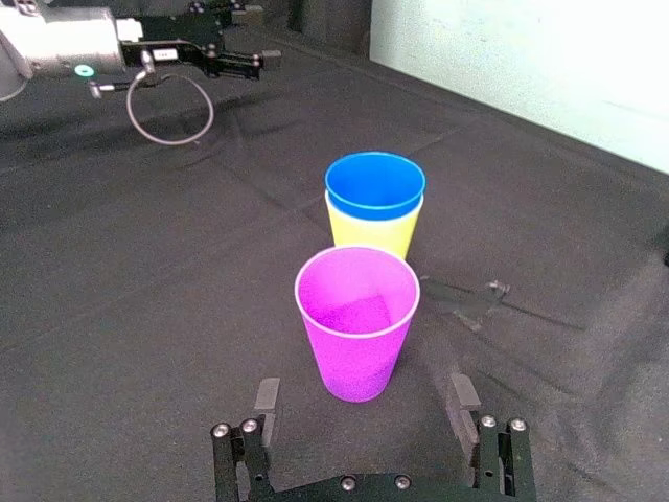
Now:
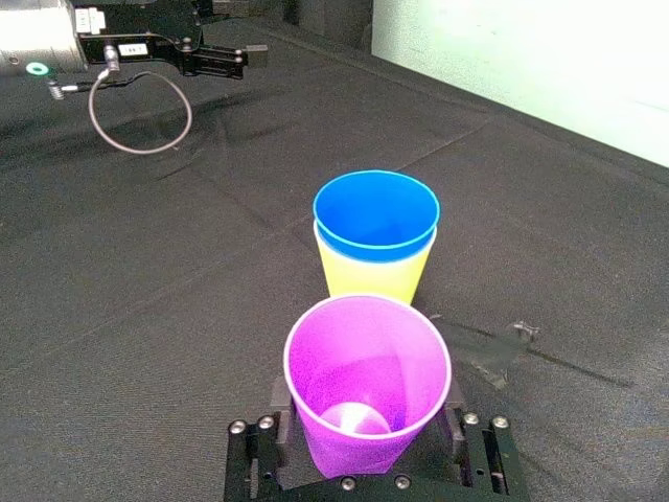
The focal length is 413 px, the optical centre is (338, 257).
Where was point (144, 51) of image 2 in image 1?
[174, 56]
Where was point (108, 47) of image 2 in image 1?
[144, 52]
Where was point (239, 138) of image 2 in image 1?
[253, 133]
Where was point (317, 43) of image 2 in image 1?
[320, 49]
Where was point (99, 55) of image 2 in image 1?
[136, 59]
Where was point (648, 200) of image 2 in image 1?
[610, 186]
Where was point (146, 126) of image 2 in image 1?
[172, 121]
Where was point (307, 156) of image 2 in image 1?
[314, 149]
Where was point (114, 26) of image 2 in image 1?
[150, 34]
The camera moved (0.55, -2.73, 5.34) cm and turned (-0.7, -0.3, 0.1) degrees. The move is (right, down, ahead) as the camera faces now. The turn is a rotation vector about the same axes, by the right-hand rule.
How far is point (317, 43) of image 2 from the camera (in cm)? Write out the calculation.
Same point in image 1: (320, 49)
Lens distortion: small
Without the rotation = (320, 49) rotated by (0.7, 0.3, -0.1) degrees = (322, 43)
Parallax in x = 322 - 317 = 5 px, too small to triangulate
Estimated depth ≈ 67.8 cm
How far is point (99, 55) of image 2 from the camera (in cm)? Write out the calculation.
Same point in image 1: (136, 59)
Lens distortion: small
Without the rotation = (136, 59) rotated by (0.7, 0.3, -0.1) degrees = (137, 54)
Parallax in x = 137 - 99 = 38 px
Pixels from centre = 137 - 338 = -201 px
Depth = (focal length · move right - pixels from centre · move ahead) / parallax = (413 · 0.55 - (-201) · 5.34) / 38 = (227.15 - (-1073.34)) / 38 = 1300.49 / 38 = 34.2 cm
